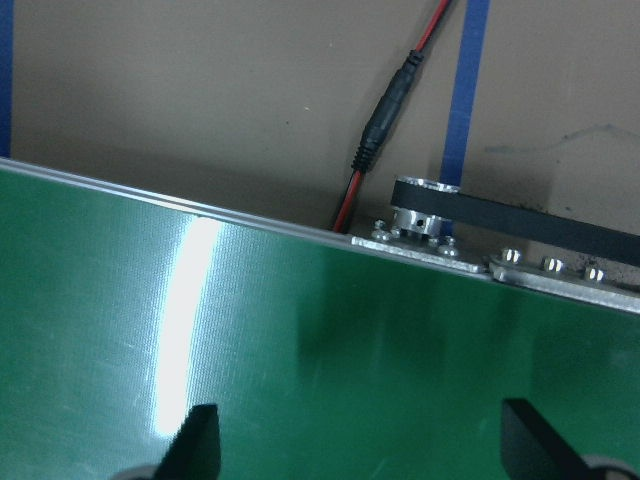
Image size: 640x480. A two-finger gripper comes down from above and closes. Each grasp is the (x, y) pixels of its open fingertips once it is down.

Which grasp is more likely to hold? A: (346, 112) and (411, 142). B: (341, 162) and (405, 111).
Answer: A

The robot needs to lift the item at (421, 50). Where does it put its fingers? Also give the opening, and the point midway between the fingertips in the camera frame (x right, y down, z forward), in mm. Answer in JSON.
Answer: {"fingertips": [[347, 115], [408, 145]], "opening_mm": 33, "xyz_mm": [25, -52, 226]}

